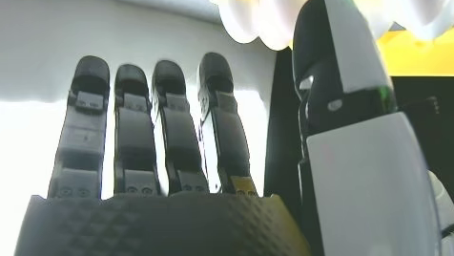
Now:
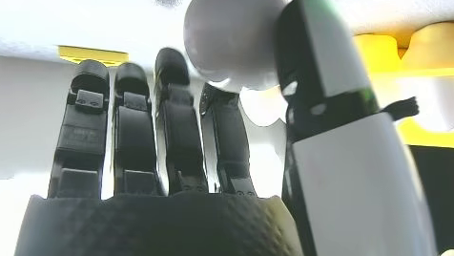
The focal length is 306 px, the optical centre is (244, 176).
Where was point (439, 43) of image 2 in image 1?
out of view
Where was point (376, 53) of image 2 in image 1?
out of view
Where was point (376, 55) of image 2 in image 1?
out of view
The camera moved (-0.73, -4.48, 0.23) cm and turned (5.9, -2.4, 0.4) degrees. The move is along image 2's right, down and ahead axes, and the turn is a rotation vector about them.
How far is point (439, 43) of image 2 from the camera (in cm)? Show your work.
In image 1: out of view, so can't triangulate
Depth ~ 15.3 cm
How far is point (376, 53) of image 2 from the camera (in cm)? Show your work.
In image 1: out of view, so can't triangulate
Depth ~ 17.9 cm
